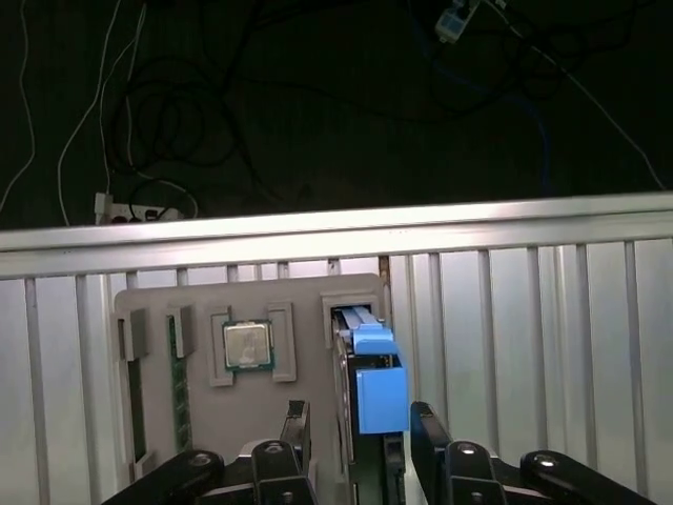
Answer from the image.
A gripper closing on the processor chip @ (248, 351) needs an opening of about 3 centimetres.
